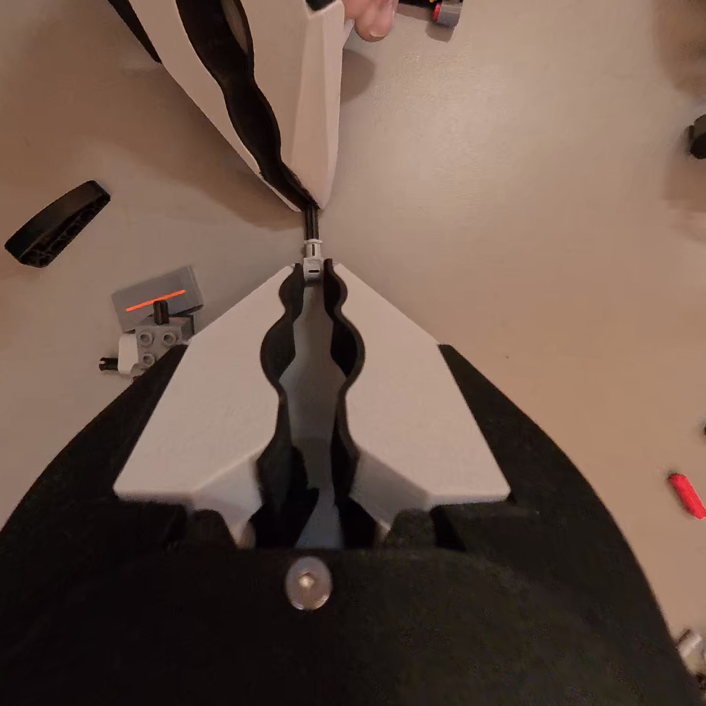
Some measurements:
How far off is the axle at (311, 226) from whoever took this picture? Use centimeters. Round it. 15 centimeters.
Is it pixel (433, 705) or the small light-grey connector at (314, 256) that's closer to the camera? Pixel (433, 705).
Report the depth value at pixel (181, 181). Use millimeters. 146 millimeters.
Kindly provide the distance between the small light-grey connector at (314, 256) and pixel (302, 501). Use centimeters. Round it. 9 centimeters.
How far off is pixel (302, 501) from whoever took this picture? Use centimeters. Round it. 16 centimeters.
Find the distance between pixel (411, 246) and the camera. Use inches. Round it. 6 inches.
